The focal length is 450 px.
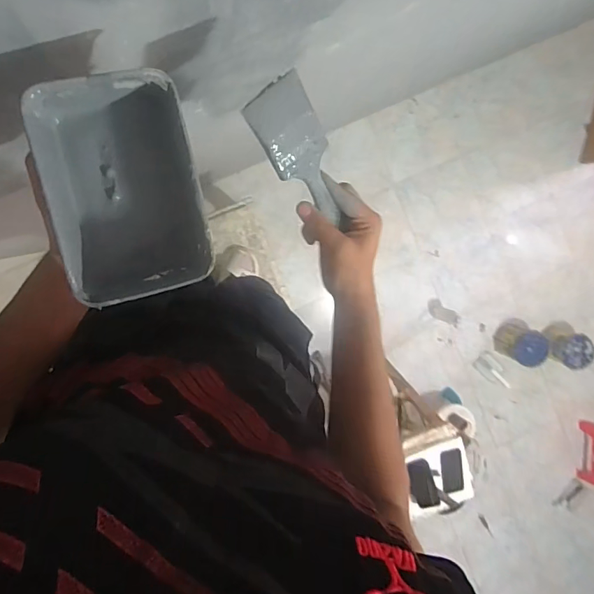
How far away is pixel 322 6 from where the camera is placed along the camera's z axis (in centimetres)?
50.6

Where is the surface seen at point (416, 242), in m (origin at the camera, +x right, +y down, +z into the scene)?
(0.629, -0.303, 2.460)

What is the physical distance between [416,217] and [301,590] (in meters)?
2.389

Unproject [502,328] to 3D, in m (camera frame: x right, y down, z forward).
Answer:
(1.089, 0.147, 2.565)

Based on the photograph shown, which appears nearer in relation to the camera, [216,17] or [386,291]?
[216,17]

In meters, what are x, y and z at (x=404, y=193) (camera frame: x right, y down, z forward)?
(0.568, -0.570, 2.445)

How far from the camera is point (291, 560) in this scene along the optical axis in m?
0.254

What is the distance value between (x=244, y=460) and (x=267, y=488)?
0.091ft

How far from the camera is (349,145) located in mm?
2073

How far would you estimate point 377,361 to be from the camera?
53.0 centimetres

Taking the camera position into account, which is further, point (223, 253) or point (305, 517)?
point (223, 253)

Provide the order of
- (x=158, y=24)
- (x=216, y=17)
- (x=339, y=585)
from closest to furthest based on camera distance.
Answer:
(x=339, y=585), (x=158, y=24), (x=216, y=17)

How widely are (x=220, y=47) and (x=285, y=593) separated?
50.6cm

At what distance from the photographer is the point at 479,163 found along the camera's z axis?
7.891 feet

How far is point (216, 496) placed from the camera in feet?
0.885

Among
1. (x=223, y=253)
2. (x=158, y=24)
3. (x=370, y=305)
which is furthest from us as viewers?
(x=223, y=253)

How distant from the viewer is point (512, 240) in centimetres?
252.5

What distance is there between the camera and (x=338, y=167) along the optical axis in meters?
2.116

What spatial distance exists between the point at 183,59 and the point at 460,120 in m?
2.323

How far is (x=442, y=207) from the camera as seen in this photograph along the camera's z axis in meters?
2.440

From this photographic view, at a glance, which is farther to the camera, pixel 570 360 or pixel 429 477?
pixel 570 360

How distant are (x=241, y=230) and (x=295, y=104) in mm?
1087

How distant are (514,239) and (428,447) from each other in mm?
1327
